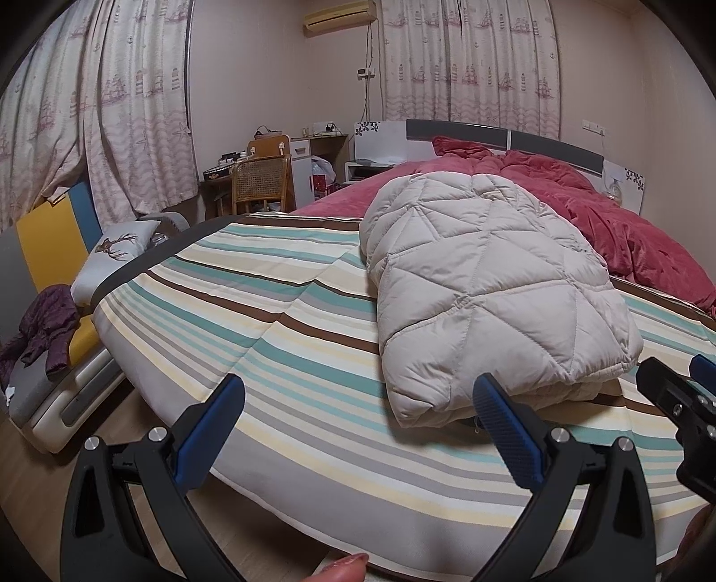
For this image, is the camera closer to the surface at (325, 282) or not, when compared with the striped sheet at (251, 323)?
no
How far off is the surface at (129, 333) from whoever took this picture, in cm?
33 centimeters
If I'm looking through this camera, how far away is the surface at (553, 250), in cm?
20 centimeters
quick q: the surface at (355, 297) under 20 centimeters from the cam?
no
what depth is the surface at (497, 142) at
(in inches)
75 inches
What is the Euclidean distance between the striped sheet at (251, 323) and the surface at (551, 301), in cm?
33 centimeters
